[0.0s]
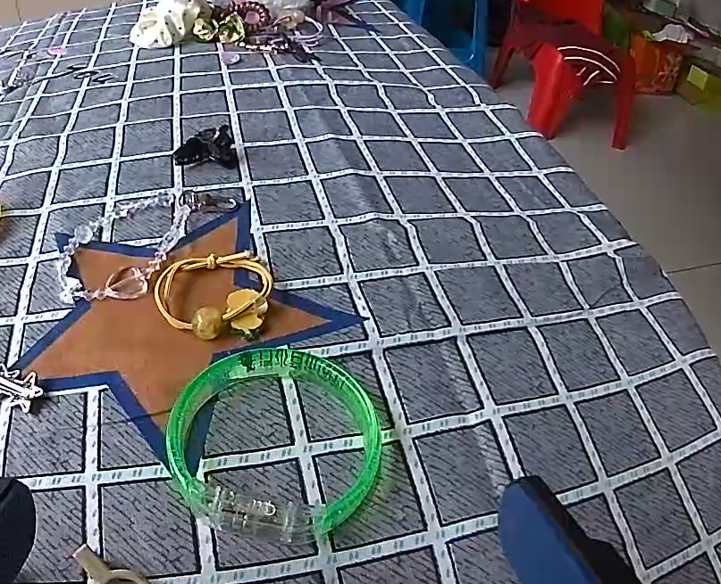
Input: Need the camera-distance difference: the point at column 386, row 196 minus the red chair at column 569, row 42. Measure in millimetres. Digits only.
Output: -1102
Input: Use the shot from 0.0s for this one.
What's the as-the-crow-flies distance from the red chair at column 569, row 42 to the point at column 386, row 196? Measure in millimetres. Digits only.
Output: 1431
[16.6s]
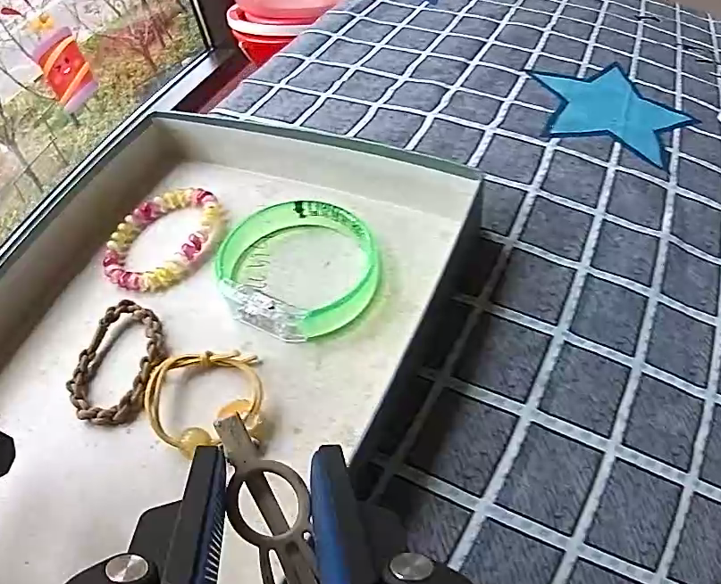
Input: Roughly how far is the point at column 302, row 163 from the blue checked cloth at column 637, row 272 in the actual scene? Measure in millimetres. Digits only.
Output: 187
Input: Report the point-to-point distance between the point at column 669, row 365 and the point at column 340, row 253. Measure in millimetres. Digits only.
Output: 167
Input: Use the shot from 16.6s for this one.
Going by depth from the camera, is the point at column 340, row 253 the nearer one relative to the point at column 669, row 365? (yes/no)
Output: No.
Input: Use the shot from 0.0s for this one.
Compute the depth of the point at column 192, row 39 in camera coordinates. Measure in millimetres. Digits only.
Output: 468
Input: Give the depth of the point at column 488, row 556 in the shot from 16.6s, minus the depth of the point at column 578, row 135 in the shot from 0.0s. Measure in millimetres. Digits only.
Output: -1465
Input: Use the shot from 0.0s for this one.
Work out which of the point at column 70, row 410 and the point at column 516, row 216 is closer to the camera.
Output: point at column 70, row 410
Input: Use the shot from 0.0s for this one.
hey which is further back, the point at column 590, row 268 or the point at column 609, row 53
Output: point at column 609, row 53
